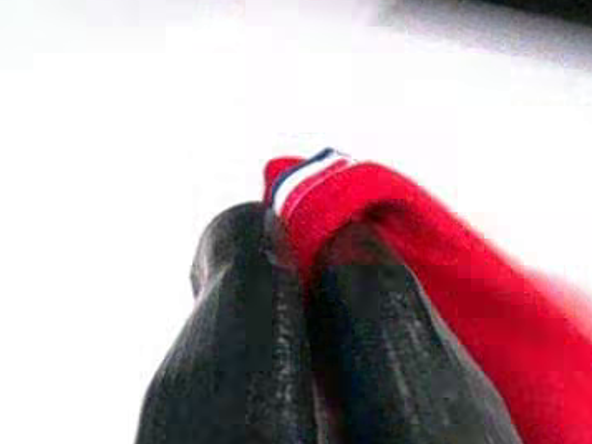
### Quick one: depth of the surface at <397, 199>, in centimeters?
9.2 cm

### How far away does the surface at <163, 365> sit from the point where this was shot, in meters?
0.067 m

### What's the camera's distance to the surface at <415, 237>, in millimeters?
96 mm

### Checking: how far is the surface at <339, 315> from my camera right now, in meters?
0.072 m

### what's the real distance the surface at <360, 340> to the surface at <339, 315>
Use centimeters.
0.5 cm

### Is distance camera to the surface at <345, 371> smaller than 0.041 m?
no

